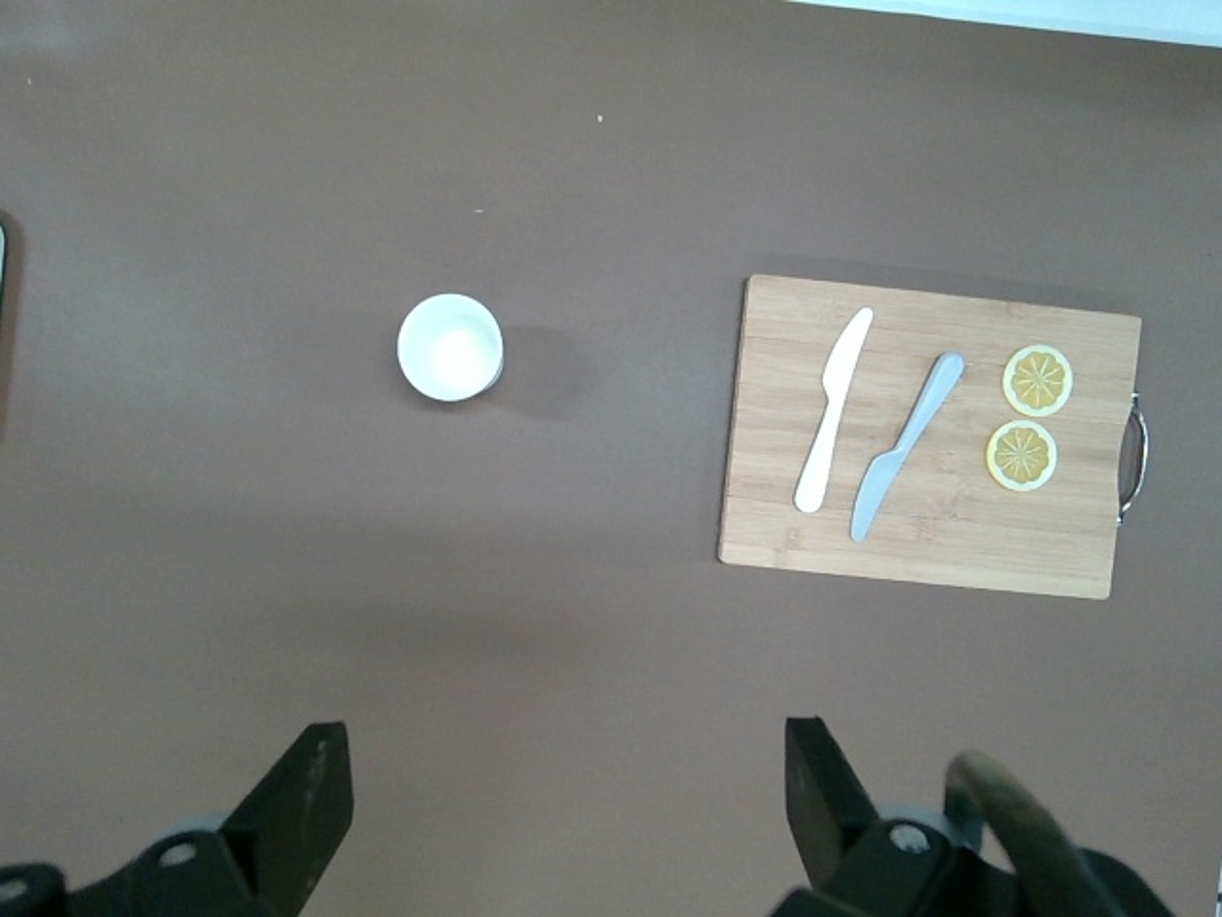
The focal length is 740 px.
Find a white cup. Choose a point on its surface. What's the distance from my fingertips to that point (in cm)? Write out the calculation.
Where the fingertips would meet: at (566, 730), depth ≈ 16.4 cm
White cup: at (451, 348), depth ≈ 58.0 cm
Ahead = object depth - fingertip depth = 58.0 - 16.4 = 41.6 cm
Right of the fingertips ≈ -11.8 cm
Down from the fingertips ≈ -14.8 cm
Total distance = √(ahead² + right² + down²) = √(41.6² + (-11.8)² + (-14.8)²) = 45.7 cm
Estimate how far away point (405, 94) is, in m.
0.612
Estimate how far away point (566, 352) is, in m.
0.616
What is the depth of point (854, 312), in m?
0.604
